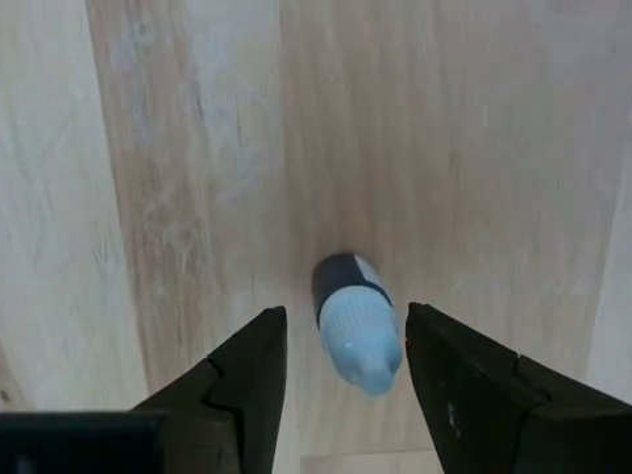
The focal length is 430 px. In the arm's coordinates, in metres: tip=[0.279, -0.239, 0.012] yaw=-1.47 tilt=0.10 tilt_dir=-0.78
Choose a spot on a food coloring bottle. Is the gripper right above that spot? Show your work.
Food coloring bottle: at (356, 328)
Going straight down, the gripper lands at: (342, 316)
Gap right in the image ≈ 0.000 m
Gap up in the image ≈ 0.006 m (measured in the arm's xy plane; from this camera angle, the point appears below the landing spot)
Image right, in the arm's axes = (cos(yaw), sin(yaw)) = (cos(-1.47), sin(-1.47)) = (0.101, -0.995)
Image up, in the arm's axes = (-sin(yaw), cos(yaw)) = (0.995, 0.101)
Move = gap right × image right + gap up × image up = 0.000 × (0.101, -0.995) + 0.006 × (0.995, 0.101) = (0.006, 0.001) m
New position = tip + move = (0.279, -0.239) + (0.006, 0.001) = (0.285, -0.238) m
Distance to move = √(0.006² + 0.001²) = 0.006 m
Lined up (within 0.02 m)? 0.006 < 0.02, so yes
